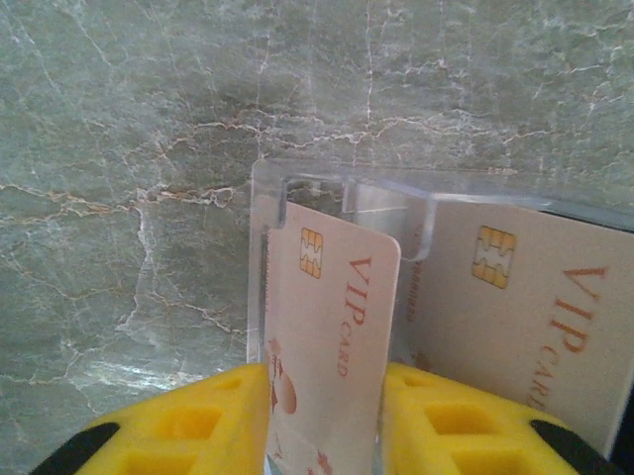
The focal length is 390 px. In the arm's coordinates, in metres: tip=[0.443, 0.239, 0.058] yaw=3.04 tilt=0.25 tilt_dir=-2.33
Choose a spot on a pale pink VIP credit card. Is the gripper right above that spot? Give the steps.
Pale pink VIP credit card: pixel (331, 267)
Spot straight below the gripper: (322, 379)
Offset right in the picture: about 0.001 m
Offset up in the picture: about 0.028 m
Picture right, in the arm's axes = (cos(yaw), sin(yaw)) = (cos(3.04), sin(3.04)) = (-0.995, 0.101)
Picture up, in the arm's axes = (-sin(yaw), cos(yaw)) = (-0.101, -0.995)
Move = offset right * picture right + offset up * picture up = 0.001 * (-0.995, 0.101) + 0.028 * (-0.101, -0.995) = (-0.004, -0.028) m
Target = tip + move = (0.443, 0.239) + (-0.004, -0.028) = (0.439, 0.211) m
Length of the move = sqrt((-0.004)^2 + (-0.028)^2) = 0.028 m
Lined up (within 0.02 m)? 0.028 >= 0.02, so no
